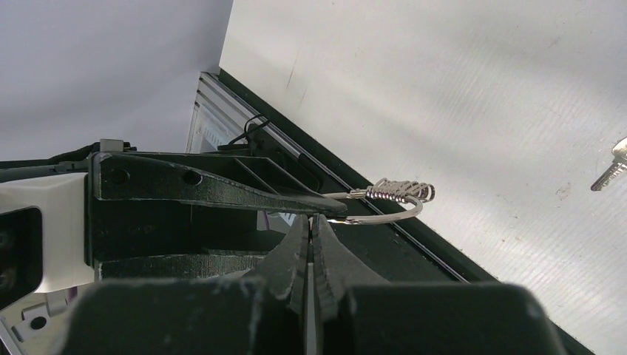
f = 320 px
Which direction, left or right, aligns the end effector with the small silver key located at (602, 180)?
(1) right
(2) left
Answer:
1
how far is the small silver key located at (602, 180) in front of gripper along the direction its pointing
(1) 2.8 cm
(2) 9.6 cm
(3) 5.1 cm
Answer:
2
